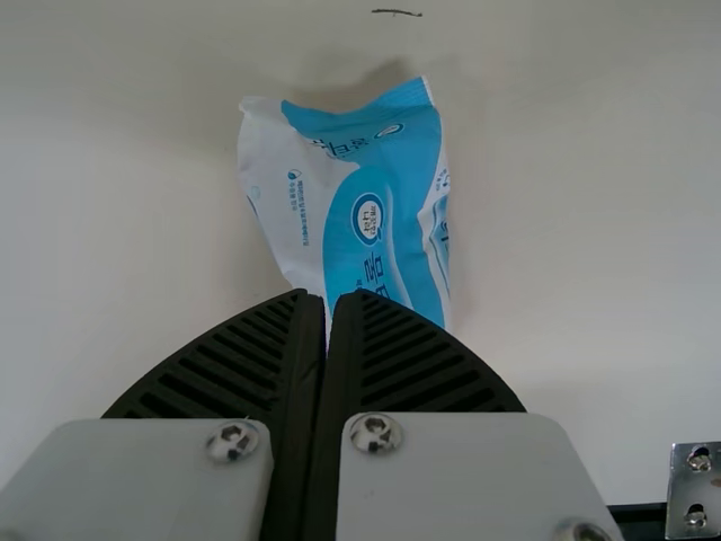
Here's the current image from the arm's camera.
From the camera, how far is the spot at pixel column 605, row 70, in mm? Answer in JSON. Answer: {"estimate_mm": 204}
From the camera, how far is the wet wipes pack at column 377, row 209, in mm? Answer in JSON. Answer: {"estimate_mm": 166}
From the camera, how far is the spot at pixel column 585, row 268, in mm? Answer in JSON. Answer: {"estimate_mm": 227}
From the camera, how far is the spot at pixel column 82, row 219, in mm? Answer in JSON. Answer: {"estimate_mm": 221}
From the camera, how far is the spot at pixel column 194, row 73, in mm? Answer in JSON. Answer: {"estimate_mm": 205}
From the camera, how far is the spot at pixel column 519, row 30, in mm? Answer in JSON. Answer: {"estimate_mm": 200}
